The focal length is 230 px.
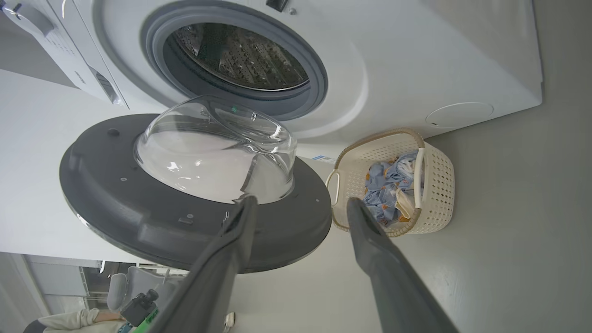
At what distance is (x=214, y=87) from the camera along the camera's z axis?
1.700 ft

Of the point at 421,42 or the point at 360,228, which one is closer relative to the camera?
the point at 360,228

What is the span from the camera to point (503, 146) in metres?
0.411

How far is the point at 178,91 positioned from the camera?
0.482 m

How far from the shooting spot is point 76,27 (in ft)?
1.115

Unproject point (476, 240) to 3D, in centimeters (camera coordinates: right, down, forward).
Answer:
(33.7, 13.6, 41.7)

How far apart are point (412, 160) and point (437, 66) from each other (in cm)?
16.3

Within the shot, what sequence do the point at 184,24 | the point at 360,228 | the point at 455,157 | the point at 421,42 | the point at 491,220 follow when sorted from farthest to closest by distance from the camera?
the point at 455,157 → the point at 491,220 → the point at 184,24 → the point at 421,42 → the point at 360,228

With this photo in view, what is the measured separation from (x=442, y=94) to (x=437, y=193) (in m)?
0.179

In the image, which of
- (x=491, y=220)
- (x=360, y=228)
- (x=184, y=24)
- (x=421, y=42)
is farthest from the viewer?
(x=491, y=220)

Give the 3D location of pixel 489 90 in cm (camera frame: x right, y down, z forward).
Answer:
(28.4, -11.2, 32.6)

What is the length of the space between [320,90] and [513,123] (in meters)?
0.358

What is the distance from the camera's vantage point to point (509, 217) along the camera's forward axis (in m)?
0.378

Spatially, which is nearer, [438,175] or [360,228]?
[360,228]

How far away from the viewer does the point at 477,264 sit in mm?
404

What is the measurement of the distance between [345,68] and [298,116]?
0.625ft

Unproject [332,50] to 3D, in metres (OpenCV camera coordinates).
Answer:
(0.052, -0.164, 0.320)

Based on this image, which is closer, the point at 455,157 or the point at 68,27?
the point at 68,27

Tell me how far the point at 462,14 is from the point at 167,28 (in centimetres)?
38.5

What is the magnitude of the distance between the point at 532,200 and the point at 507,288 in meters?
0.150

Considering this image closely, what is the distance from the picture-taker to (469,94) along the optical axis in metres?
0.341

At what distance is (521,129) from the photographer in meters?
0.391

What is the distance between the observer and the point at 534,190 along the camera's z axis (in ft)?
1.166
